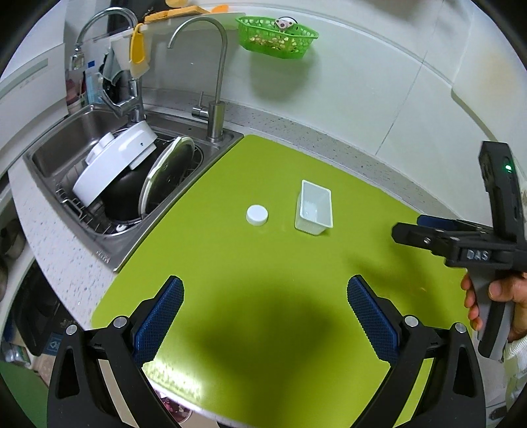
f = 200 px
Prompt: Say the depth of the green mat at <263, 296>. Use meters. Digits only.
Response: 0.237

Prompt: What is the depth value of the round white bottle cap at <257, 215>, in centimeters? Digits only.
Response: 29.8

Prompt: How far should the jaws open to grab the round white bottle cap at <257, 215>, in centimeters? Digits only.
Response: 3.3

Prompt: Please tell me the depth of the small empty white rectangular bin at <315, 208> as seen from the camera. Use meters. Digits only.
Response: 0.341

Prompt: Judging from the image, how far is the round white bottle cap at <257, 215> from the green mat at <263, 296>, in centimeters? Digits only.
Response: 11.9

